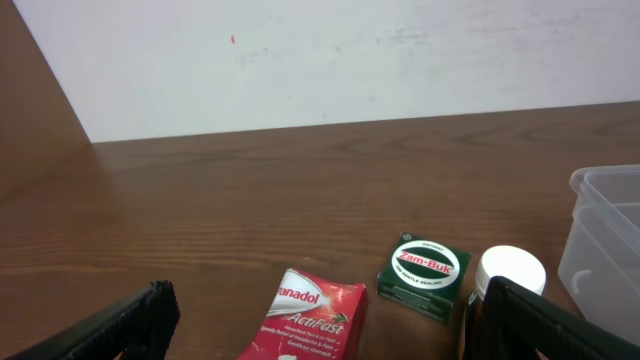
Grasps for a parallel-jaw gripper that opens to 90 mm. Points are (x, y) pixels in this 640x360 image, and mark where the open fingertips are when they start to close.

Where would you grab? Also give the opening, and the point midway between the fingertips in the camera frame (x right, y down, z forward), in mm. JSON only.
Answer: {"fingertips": [[381, 261], [475, 296]], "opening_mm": 85, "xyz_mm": [92, 86, 287]}

